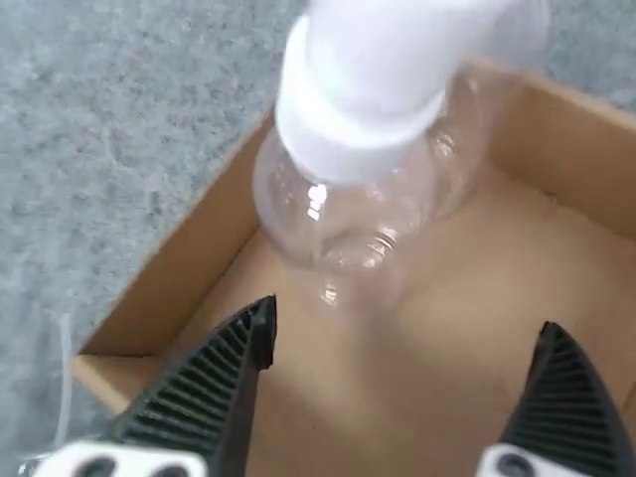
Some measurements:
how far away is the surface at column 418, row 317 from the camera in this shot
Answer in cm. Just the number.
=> 19.3
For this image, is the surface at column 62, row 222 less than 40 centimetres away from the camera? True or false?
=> True
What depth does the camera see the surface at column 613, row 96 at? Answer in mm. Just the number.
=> 224
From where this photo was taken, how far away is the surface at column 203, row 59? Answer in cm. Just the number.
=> 24.5
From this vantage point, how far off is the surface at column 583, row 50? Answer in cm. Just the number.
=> 23.5
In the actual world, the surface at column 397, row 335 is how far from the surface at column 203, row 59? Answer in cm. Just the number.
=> 17.8
